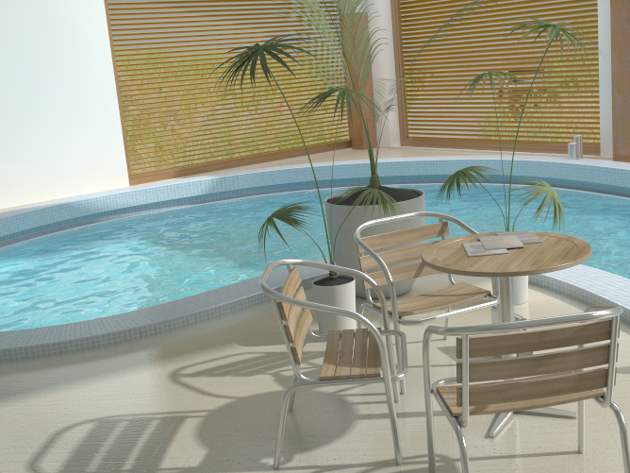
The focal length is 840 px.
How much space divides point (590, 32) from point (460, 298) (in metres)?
7.94

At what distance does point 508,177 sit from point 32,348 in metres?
7.34

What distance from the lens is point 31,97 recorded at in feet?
35.3

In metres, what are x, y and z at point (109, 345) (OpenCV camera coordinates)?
(-1.21, 0.64, 5.03)

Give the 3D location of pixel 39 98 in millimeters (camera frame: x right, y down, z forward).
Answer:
(-3486, -1745, 10802)

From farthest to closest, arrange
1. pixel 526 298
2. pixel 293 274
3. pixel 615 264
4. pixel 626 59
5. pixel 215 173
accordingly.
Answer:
pixel 215 173, pixel 626 59, pixel 615 264, pixel 526 298, pixel 293 274

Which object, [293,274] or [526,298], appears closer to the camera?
[293,274]

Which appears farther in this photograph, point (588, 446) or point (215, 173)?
point (215, 173)

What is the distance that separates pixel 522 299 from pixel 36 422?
2.80 metres

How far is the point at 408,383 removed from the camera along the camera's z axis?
4.01 metres

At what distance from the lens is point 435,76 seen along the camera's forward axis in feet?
43.3

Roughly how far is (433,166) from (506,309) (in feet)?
25.9

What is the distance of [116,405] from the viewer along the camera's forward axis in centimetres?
412

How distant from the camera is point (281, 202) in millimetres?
10966

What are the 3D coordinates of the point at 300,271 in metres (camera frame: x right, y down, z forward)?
(-0.10, 0.25, 6.00)

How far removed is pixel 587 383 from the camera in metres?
2.71

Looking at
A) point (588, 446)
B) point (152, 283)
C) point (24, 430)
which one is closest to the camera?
point (588, 446)

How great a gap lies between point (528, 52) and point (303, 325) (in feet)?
30.0

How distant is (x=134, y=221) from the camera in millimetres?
10568

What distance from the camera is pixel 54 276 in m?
8.05

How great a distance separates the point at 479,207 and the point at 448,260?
623 cm

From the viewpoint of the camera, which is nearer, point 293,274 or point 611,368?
point 611,368

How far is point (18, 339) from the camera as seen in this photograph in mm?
5051
